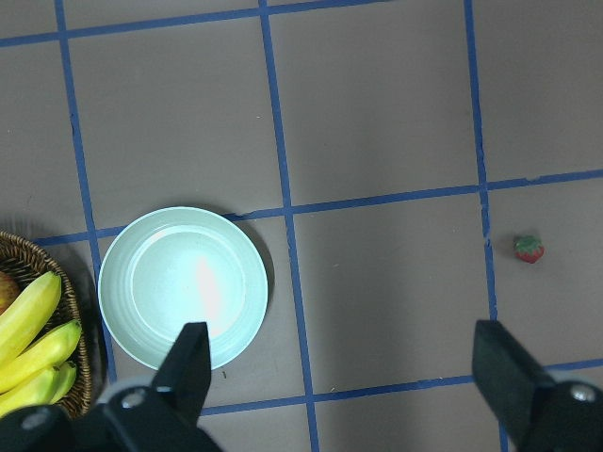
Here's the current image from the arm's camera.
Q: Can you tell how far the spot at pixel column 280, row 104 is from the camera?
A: 51.9 centimeters
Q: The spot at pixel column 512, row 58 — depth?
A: 52.0 centimeters
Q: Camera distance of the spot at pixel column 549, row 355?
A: 55.1 centimeters
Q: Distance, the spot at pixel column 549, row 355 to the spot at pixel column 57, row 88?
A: 67.9 centimeters
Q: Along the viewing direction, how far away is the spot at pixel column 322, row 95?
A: 51.9 centimeters
